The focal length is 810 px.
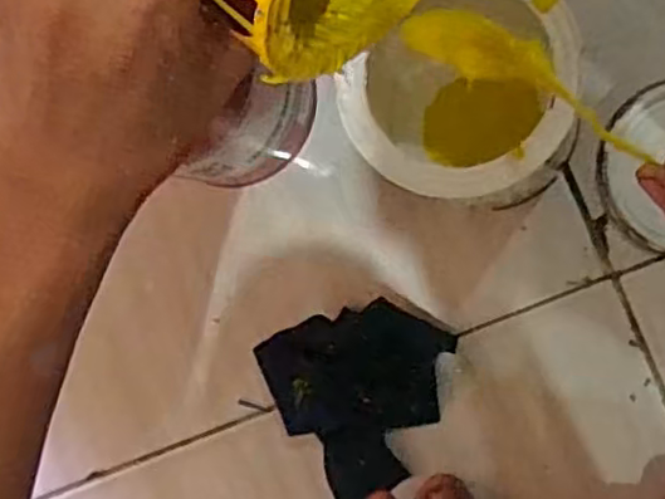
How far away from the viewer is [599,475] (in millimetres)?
468

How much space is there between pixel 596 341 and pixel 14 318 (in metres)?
0.319

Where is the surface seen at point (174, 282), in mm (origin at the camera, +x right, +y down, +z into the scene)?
(-99, 20, 538)

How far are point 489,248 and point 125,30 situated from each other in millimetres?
301

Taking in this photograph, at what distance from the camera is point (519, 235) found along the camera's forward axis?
47.7cm

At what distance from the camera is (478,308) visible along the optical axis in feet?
1.588

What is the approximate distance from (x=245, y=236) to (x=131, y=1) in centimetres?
30.3

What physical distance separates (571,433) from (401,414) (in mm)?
102

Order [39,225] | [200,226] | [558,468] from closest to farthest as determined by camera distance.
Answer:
[39,225], [558,468], [200,226]

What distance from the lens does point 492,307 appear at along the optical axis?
48.3cm

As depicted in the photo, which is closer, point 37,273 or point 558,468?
point 37,273

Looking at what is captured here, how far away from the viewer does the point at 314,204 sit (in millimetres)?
509

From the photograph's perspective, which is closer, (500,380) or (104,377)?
(500,380)

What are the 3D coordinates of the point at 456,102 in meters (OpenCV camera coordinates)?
(0.075, -0.088, 0.474)

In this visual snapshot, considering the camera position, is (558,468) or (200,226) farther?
(200,226)

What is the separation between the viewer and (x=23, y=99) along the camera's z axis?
26.4cm

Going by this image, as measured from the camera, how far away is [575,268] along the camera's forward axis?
468 millimetres

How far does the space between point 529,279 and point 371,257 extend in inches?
3.88

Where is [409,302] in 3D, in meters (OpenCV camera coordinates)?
(0.048, 0.032, 0.496)

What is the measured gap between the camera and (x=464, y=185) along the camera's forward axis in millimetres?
353

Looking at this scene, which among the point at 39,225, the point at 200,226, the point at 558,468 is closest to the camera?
the point at 39,225

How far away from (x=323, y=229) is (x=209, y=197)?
76 millimetres

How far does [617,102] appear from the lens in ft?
1.492
